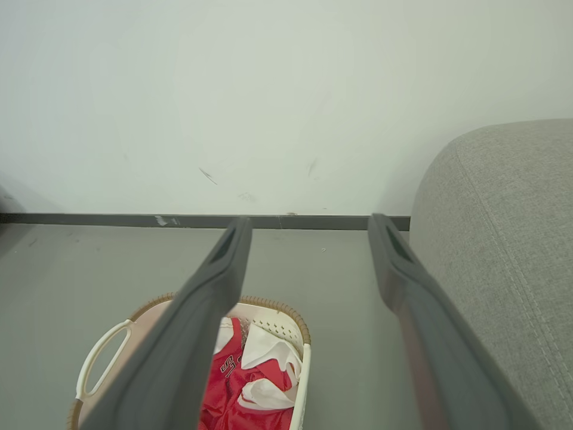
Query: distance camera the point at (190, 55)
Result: Around 53.3 centimeters.
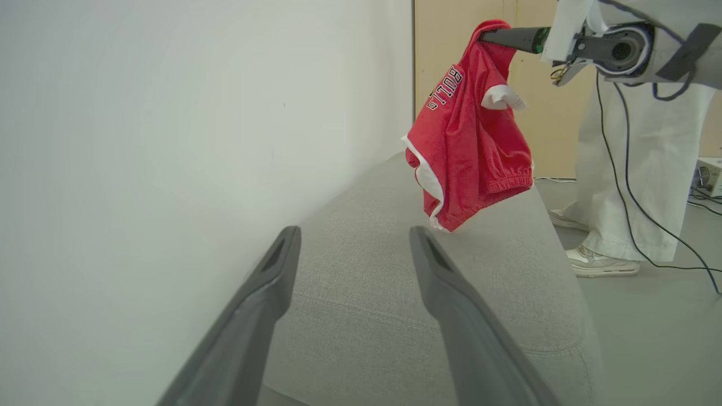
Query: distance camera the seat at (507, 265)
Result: Around 39.1 centimeters.
